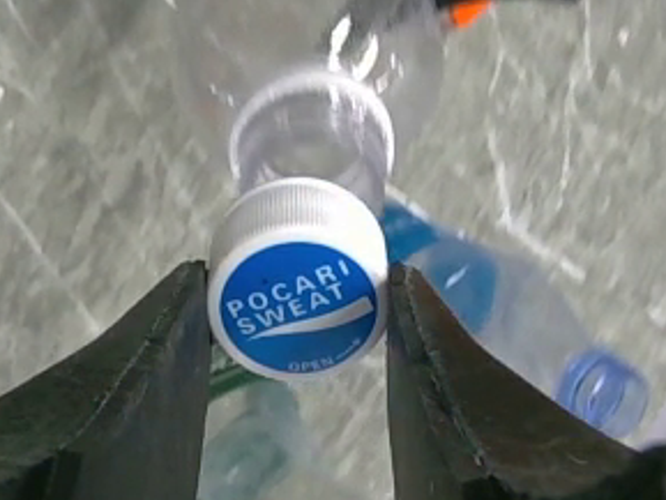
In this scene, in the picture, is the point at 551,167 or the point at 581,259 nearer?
the point at 551,167

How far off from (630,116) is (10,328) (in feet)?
1.383

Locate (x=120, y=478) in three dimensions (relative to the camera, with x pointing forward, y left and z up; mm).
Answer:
(67, 15, -16)

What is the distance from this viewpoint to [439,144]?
21.39 inches

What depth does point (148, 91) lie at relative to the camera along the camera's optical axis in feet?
1.449

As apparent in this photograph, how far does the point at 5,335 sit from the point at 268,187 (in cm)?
34.1

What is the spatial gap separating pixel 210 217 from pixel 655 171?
343mm

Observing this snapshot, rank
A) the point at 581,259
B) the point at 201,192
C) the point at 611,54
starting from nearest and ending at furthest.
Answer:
the point at 201,192
the point at 611,54
the point at 581,259

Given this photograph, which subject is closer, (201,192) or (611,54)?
(201,192)

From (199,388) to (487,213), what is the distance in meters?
0.496

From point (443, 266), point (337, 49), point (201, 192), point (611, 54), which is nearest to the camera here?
point (337, 49)

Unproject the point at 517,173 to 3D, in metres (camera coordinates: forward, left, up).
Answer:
(0.583, -0.118, 0.050)

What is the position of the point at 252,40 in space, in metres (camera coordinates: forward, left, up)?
(0.187, 0.017, 0.044)

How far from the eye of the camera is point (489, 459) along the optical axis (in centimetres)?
7.5

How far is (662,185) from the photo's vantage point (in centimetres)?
65.9

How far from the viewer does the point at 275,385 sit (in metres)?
0.428

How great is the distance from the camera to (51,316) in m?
0.456

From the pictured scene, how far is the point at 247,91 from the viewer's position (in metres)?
0.185

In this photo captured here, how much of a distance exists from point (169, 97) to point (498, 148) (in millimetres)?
222

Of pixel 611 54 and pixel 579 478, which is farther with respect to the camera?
pixel 611 54

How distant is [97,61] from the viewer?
0.424 m

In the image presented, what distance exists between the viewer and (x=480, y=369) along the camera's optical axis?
9.8cm

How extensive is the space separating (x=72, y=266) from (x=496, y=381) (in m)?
0.387
